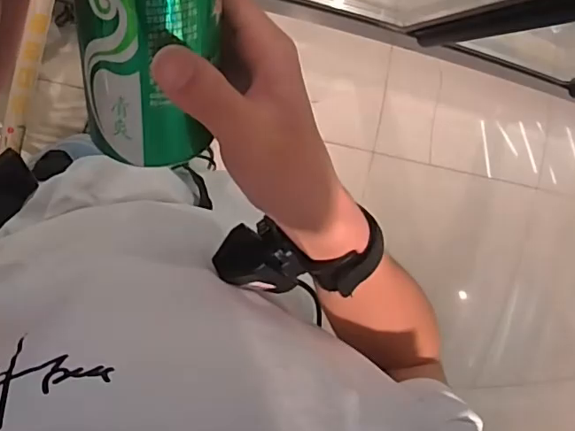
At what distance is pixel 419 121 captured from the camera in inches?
66.80

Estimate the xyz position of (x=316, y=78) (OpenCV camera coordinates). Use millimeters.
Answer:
(92, -388, 1569)

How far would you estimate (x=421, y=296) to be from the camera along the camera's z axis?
412mm

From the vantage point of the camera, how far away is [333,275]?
322 mm

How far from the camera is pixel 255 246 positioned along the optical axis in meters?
0.335

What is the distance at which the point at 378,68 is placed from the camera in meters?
1.622

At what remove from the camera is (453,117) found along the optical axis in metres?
1.752

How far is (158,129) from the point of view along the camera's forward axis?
0.249m

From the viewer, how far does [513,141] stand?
10.653 ft

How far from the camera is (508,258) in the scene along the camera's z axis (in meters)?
1.996
